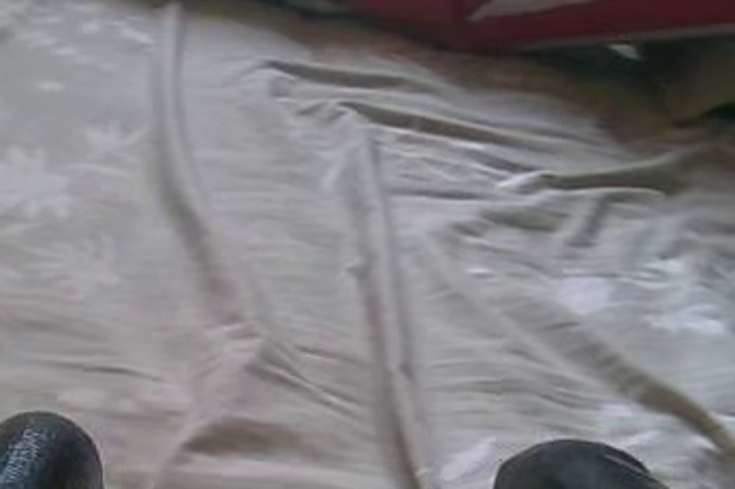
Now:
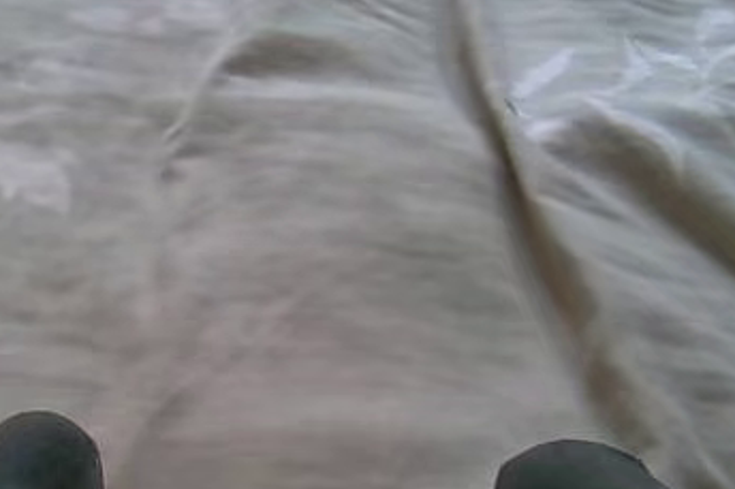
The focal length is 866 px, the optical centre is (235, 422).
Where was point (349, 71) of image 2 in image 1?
[297, 452]
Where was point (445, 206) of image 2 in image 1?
out of view
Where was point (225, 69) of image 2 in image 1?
[188, 447]
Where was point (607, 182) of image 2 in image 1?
out of view
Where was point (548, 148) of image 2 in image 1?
out of view
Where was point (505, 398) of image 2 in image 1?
out of view
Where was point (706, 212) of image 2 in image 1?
out of view
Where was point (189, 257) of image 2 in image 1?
out of view
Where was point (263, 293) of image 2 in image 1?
out of view
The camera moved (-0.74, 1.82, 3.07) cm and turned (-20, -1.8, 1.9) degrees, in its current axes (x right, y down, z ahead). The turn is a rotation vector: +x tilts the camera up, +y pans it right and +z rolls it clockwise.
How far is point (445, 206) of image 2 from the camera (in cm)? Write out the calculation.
Same point in image 1: out of view, so can't triangulate
Depth by eye ≈ 32.5 cm
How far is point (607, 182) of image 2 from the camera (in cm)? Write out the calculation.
Same point in image 1: out of view, so can't triangulate
Depth by eye ≈ 33.5 cm
